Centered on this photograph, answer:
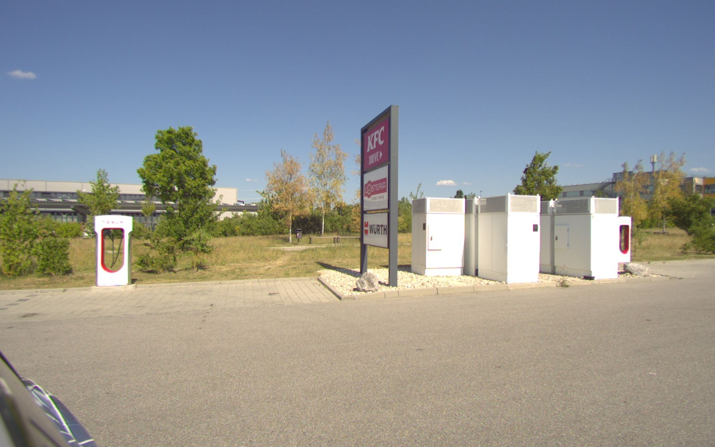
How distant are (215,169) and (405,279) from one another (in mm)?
10219

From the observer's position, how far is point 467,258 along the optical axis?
11360mm

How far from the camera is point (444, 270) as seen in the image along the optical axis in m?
11.0

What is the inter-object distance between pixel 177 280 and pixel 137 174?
6946 mm

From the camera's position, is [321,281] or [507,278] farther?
[321,281]

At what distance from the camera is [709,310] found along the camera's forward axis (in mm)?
6539

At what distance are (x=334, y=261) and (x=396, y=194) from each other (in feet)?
23.2

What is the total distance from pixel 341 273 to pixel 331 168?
20.6 m

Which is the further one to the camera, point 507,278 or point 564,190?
point 564,190

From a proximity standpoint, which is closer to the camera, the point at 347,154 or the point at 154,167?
the point at 154,167

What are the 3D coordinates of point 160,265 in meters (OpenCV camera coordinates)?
(-6.06, 1.25, 11.45)

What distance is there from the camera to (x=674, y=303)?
727 cm

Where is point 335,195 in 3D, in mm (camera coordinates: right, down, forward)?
(-1768, -2187, 30393)

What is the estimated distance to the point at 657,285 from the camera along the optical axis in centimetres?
994

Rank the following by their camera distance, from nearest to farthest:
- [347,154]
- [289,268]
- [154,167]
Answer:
[289,268] → [154,167] → [347,154]

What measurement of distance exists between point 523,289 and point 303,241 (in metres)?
20.1

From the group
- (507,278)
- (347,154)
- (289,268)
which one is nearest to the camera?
(507,278)

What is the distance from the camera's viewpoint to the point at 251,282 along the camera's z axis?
33.5ft

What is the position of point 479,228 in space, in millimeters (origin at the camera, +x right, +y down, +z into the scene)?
(3568, 126, 11009)

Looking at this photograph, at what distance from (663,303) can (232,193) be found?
234 feet

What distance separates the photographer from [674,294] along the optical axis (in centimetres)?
847

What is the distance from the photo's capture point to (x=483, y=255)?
10.7m

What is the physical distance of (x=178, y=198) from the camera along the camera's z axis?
14.9 m
